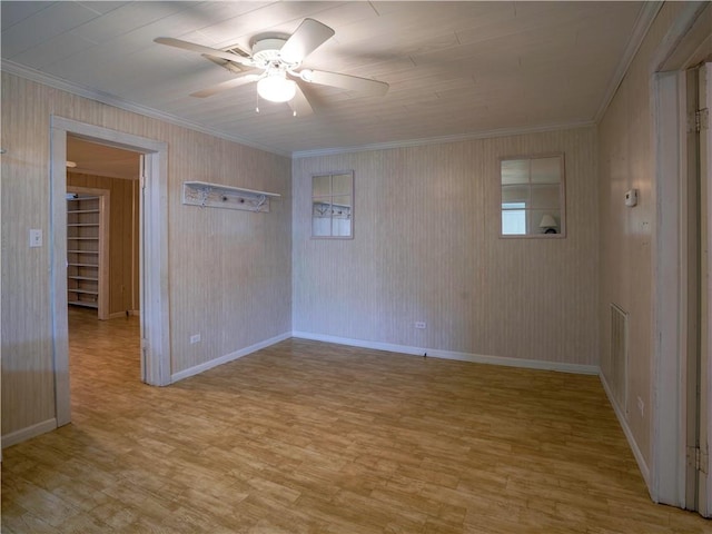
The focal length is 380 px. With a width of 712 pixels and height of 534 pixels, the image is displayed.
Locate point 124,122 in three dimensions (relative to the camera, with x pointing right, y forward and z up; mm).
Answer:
(-1962, 3199, 1218)

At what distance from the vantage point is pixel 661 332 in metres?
1.90

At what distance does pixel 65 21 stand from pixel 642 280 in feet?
11.4

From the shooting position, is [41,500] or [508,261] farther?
[508,261]

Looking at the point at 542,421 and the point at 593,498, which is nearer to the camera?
the point at 593,498

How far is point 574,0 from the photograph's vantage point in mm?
1861

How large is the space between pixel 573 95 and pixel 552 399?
2542 millimetres

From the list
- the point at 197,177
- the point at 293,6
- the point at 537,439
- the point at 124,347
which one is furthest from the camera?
the point at 124,347

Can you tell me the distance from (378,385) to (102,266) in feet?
19.7

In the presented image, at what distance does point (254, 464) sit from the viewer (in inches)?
90.1

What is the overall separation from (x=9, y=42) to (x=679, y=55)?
3.57 meters

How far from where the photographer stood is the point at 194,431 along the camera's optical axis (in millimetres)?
2709

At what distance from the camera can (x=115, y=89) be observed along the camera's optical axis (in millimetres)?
2938

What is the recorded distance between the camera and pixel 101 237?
6957 millimetres

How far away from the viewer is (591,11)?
1.95 m

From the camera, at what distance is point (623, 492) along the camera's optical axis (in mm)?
2010

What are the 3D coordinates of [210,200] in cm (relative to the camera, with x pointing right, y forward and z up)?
(-155, 403, 71)

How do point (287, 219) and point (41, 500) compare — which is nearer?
point (41, 500)

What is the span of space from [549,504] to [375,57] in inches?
108

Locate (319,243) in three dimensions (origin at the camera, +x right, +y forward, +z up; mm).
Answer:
(-494, 5172, 327)

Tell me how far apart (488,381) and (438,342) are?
884mm

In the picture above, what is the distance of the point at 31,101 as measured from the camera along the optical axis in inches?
102

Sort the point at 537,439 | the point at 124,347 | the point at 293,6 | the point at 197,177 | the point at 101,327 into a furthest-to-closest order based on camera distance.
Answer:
the point at 101,327 → the point at 124,347 → the point at 197,177 → the point at 537,439 → the point at 293,6
